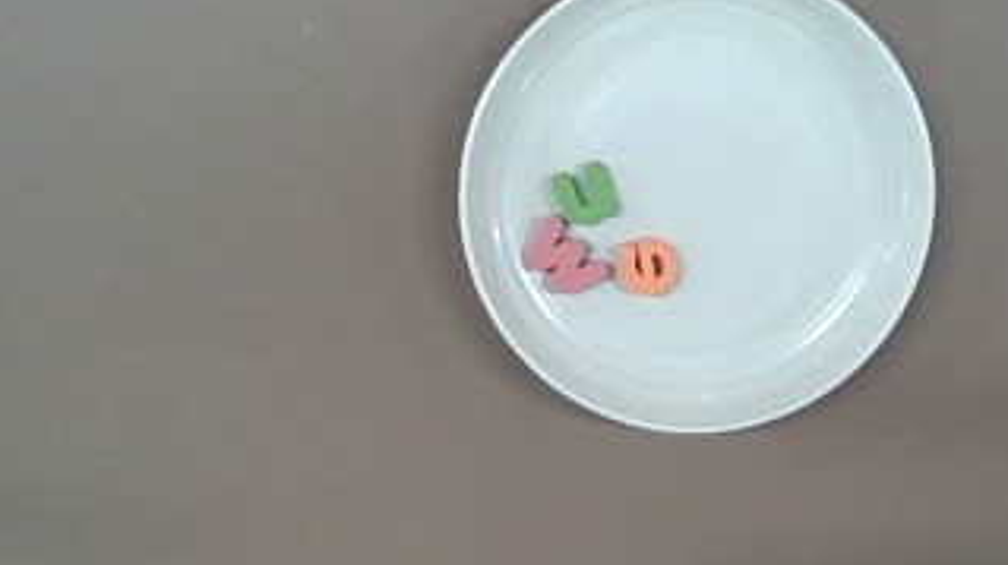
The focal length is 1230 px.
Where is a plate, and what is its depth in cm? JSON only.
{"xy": [750, 118], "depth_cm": 52.1}
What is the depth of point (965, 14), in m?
0.514
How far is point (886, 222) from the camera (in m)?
0.521
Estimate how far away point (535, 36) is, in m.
0.496
